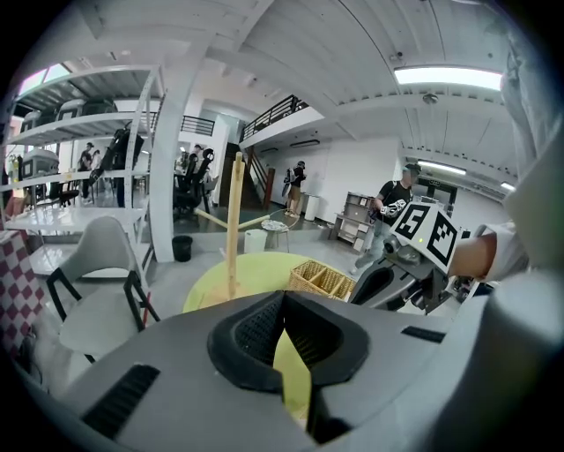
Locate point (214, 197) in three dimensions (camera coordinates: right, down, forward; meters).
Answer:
(-1.757, -0.702, 3.189)

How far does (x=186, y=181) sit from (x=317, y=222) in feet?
10.86

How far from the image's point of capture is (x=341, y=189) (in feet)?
11.14

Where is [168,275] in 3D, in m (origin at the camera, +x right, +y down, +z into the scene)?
(-1.233, 0.557, 1.130)

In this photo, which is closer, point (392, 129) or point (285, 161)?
point (392, 129)

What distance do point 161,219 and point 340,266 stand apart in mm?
2658

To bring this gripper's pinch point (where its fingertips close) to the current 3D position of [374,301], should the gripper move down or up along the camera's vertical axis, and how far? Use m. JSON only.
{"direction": "down", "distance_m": 0.053}

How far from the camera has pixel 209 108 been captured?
190.41 inches

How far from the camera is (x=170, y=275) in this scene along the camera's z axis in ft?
3.75

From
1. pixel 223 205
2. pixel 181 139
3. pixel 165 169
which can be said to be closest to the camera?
pixel 165 169

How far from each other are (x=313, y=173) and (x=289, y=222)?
1.99 metres

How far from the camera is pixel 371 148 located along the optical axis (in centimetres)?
263.7

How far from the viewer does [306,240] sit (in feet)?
9.62

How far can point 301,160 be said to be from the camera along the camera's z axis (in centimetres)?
439.1

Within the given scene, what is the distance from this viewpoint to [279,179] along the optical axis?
17.628 ft

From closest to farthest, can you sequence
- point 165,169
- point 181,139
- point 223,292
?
1. point 223,292
2. point 165,169
3. point 181,139

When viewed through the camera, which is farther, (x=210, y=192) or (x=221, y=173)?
(x=221, y=173)

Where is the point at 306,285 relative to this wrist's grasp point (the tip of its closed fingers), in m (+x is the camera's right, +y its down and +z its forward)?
(0.054, 0.109, 0.222)

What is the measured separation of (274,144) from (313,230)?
13.335ft

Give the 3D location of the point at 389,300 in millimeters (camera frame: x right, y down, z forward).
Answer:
(143, 101, 134)

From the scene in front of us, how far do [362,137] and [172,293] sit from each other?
458.3cm

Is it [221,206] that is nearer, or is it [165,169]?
[165,169]

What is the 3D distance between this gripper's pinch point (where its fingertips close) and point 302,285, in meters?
0.26

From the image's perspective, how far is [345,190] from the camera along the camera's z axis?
10.862ft

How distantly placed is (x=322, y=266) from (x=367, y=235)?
297.1 centimetres

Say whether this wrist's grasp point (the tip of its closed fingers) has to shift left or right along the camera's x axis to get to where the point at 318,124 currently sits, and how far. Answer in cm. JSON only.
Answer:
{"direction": "right", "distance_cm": 79.7}

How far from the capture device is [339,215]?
321.1 centimetres
